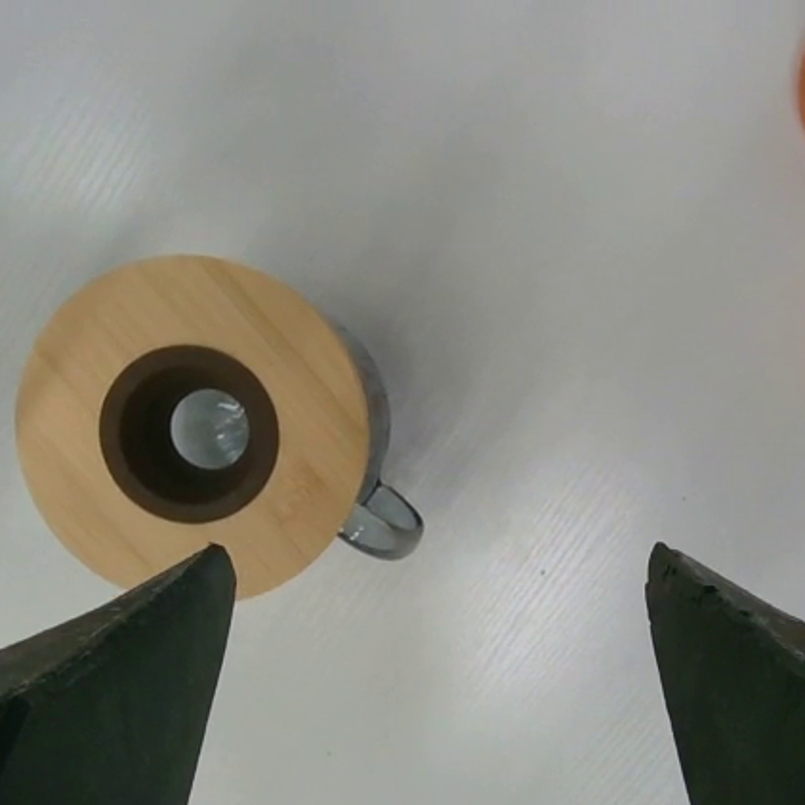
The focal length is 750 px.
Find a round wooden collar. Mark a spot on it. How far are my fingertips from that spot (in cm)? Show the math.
Where the fingertips would meet: pixel (440, 565), depth ~ 14.9 cm
Round wooden collar: pixel (165, 329), depth ~ 24.7 cm
Forward = object depth - fingertip depth = 24.7 - 14.9 = 9.8 cm
Right of the fingertips ~ -9.4 cm
Down from the fingertips ~ -6.5 cm
Straight-line distance = sqrt(forward**2 + right**2 + down**2) = sqrt(9.8**2 + (-9.4)**2 + (-6.5)**2) = 15.1 cm
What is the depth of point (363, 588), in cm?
37.0
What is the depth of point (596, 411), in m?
0.359
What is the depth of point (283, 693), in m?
0.378
